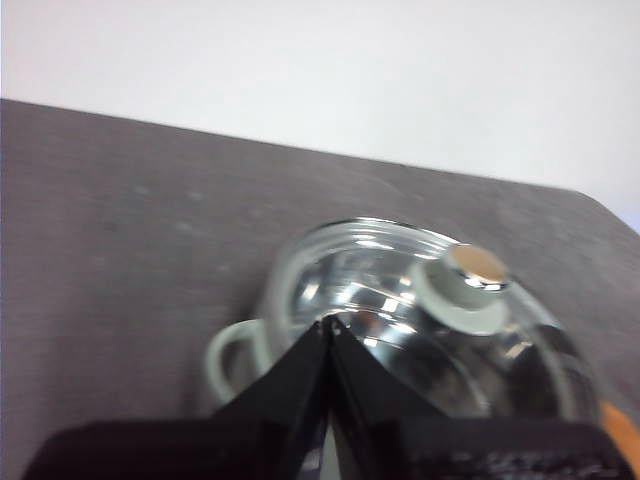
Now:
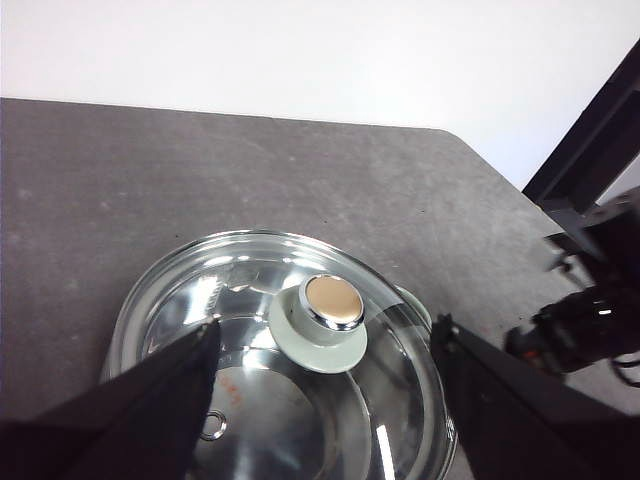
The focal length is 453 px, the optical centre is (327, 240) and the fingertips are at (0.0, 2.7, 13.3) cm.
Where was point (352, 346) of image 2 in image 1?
[491, 315]
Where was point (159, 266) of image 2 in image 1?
[313, 231]
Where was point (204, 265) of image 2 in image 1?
[351, 244]
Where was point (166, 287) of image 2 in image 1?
[320, 250]
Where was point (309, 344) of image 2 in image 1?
[450, 305]
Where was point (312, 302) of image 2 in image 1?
[457, 262]
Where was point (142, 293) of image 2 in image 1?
[297, 251]
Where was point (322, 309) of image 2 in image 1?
[467, 269]
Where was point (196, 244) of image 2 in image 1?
[346, 222]
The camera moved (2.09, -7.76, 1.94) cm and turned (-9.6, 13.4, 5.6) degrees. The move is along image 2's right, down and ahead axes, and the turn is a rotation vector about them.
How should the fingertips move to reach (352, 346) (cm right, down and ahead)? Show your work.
In image 1: (491, 315)
Lens distortion: small
Without the rotation = (491, 315) rotated by (9.6, -13.4, -5.6) degrees = (380, 226)
Disparity in y = 226 − 346 = -120 px
Pixels from centre = 226 − 240 = -14 px
Depth = (focal length × move down − pixels from centre × move ahead) ÷ disparity = (453 × (-7.76) − (-14) × 1.94) ÷ (-120) = (-3515.28 − (-27.16)) ÷ (-120) = -3488.12 ÷ (-120) = 29.1 cm
Right of the camera = (x − centre x) × depth ÷ focal length = (352 − 327) × 29.1 ÷ 453 = 1.6 cm
Down from the camera = (y − centre y) × depth ÷ focal length = (346 − 240) × 29.1 ÷ 453 = 6.8 cm
Offset = (right, down, depth) − fingertips = (1.6, 6.8, 29.1) − (0.0, 2.7, 13.3) = (1.6, 4.1, 15.8) cm
Would the fingertips close on that exact spot? no
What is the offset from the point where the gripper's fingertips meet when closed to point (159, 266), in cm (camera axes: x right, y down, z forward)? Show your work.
In image 1: (313, 231)
Lens distortion: small
Without the rotation = (313, 231) rotated by (9.6, -13.4, -5.6) degrees = (198, 159)
Disparity in y = 159 − 266 = -107 px
Pixels from centre = 159 − 240 = -81 px
Depth = (focal length × move down − pixels from centre × move ahead) ÷ disparity = (453 × (-7.76) − (-81) × 1.94) ÷ (-107) = (-3515.28 − (-157.14)) ÷ (-107) = -3358.14 ÷ (-107) = 31.4 cm
Right of the camera = (x − centre x) × depth ÷ focal length = (159 − 327) × 31.4 ÷ 453 = -11.6 cm
Down from the camera = (y − centre y) × depth ÷ focal length = (266 − 240) × 31.4 ÷ 453 = 1.8 cm
Offset = (right, down, depth) − fingertips = (-11.6, 1.8, 31.4) − (0.0, 2.7, 13.3) = (-11.6, -0.9, 18.1) cm
Would the fingertips close on that exact spot? no
